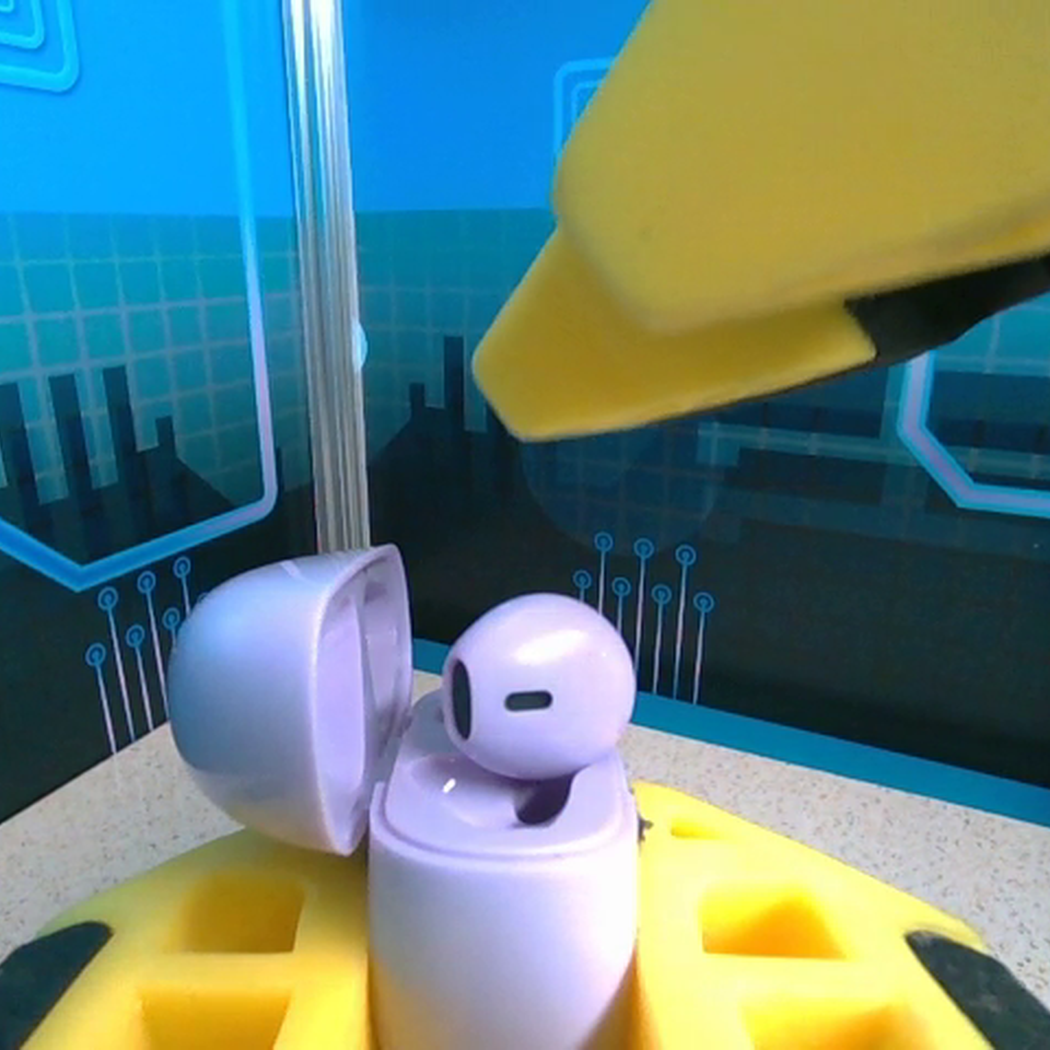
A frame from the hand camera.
1. Scanning the photo from its left edge to its right, does the centre come after or before the lid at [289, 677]?
After
2. If this shot were displayed unmirrored, unlike a selfie preview, is the lid on the left or right of the lavender earbud at [539, 677]?
Left
